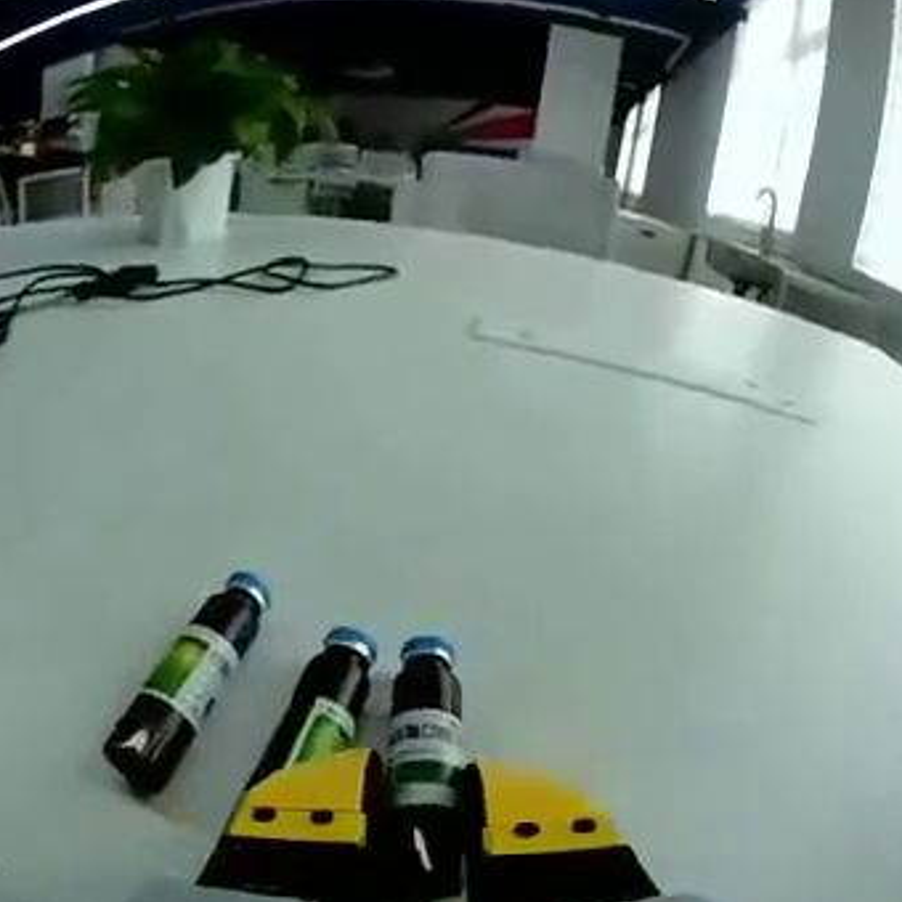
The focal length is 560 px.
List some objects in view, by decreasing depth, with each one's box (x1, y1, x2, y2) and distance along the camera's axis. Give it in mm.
- white chair: [236, 159, 308, 215], 3574 mm
- white chair: [310, 143, 361, 215], 3477 mm
- white chair: [358, 149, 417, 188], 3461 mm
- white chair: [19, 167, 90, 223], 2329 mm
- white chair: [414, 151, 618, 257], 1263 mm
- white plant pot: [130, 154, 239, 247], 671 mm
- green potted plant: [69, 37, 334, 244], 543 mm

